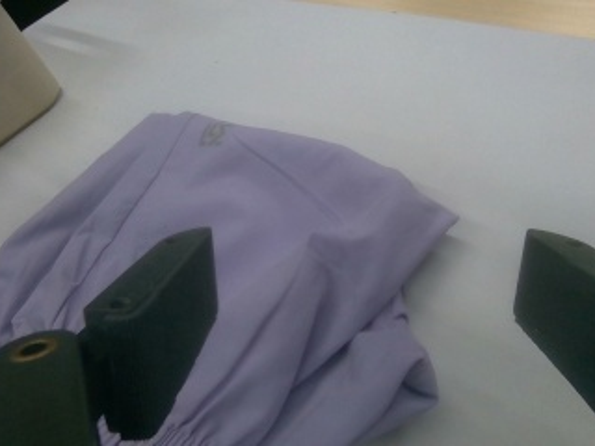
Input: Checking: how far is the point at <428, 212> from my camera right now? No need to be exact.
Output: around 165 mm
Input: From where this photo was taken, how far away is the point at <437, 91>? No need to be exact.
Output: around 245 mm
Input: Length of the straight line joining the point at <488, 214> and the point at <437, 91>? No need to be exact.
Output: around 98 mm
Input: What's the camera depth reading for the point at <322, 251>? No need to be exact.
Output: around 156 mm
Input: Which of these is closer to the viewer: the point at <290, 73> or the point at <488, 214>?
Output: the point at <488, 214>
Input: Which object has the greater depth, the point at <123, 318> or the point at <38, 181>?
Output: the point at <38, 181>
